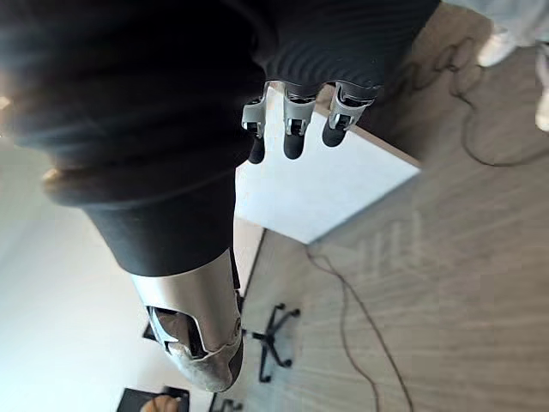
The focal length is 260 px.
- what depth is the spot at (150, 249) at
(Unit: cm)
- Estimated at 6 centimetres.
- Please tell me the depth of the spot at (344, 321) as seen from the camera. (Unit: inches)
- Depth: 47 inches.
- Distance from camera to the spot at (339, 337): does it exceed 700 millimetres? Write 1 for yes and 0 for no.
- 1
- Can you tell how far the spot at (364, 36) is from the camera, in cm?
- It's roughly 7 centimetres from the lens.
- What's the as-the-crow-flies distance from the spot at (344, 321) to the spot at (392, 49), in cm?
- Best guess: 129 centimetres.
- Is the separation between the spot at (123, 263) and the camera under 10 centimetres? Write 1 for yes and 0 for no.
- 1
